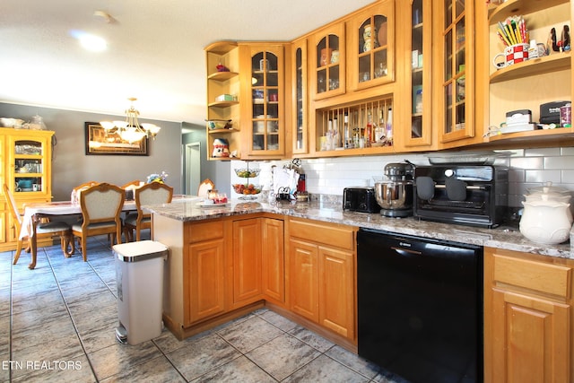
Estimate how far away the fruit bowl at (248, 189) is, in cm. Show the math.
Endpoints: (233, 189), (261, 190)
Physical span ≈ 27.3 cm
Apparent span = sqrt((261 - 233)^2 + (190 - 189)^2) = 28 px
Focal length ≈ 300 px
Distance from the camera = focal length * physical span / apparent span = 300 * 27.3 / 28 = 292.5 cm
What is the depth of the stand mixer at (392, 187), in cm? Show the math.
Endpoints: (394, 162), (394, 217)
Physical span ≈ 34.1 cm
Apparent span = 217 - 162 = 55 px
Distance from the camera = focal length * physical span / apparent span = 300 * 34.1 / 55 = 186.0 cm
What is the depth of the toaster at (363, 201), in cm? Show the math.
Endpoints: (342, 207), (380, 207)
Physical span ≈ 26.3 cm
Apparent span = 380 - 342 = 38 px
Distance from the camera = focal length * physical span / apparent span = 300 * 26.3 / 38 = 207.6 cm
